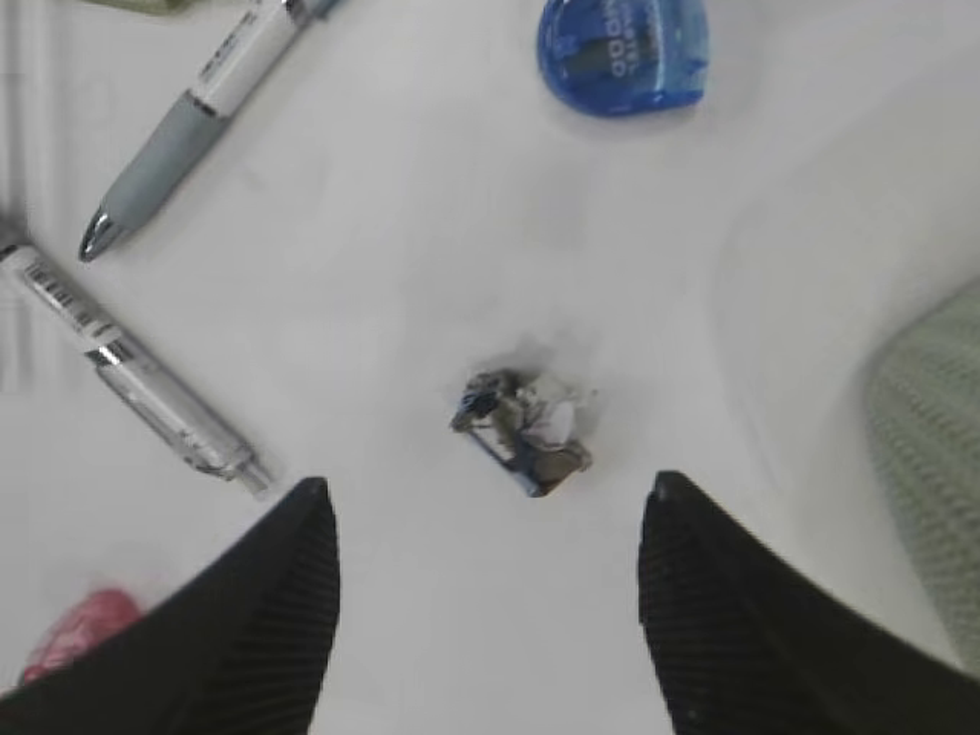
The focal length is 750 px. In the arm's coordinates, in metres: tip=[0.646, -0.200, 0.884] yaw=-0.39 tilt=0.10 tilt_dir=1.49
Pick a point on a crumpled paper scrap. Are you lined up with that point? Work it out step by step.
Crumpled paper scrap: pixel (524, 424)
Going straight down, the gripper lands at: (489, 320)
Error right in the picture ~ 0.009 m
Error up in the picture ~ -0.022 m
Picture right, in the arm's axes = (cos(yaw), sin(yaw)) = (cos(-0.39), sin(-0.39)) = (0.925, -0.380)
Picture up, in the arm's axes = (-sin(yaw), cos(yaw)) = (0.380, 0.925)
Move = error right * picture right + error up * picture up = 0.009 * (0.925, -0.380) + (-0.022) * (0.380, 0.925) = (0.000, -0.024) m
Target = tip + move = (0.646, -0.200) + (0.000, -0.024) = (0.646, -0.224) m
Length of the move = sqrt(0.000**2 + (-0.024)**2) = 0.024 m
Lined up (within 0.02 m)? 0.024 >= 0.02, so no
